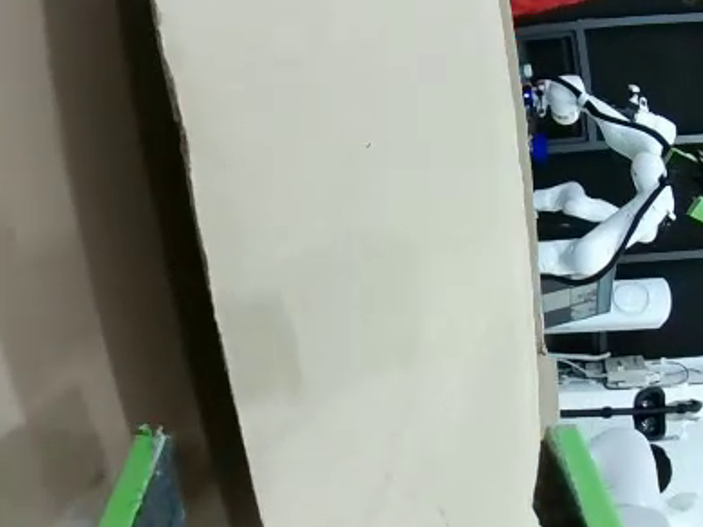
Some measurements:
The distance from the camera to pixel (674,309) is 4.661 meters.
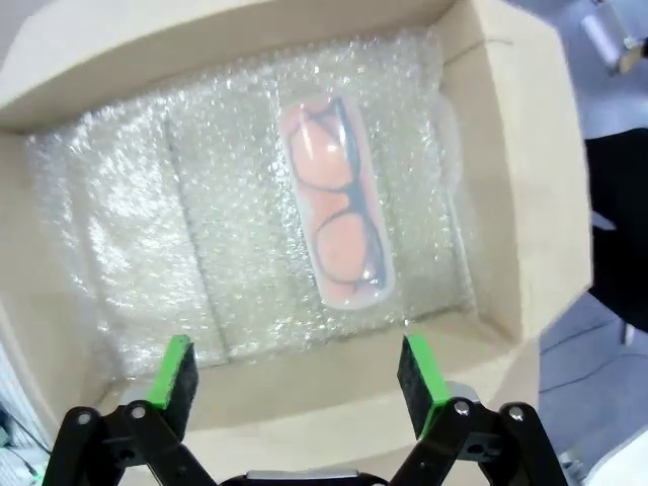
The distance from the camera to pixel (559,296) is 0.241 meters.
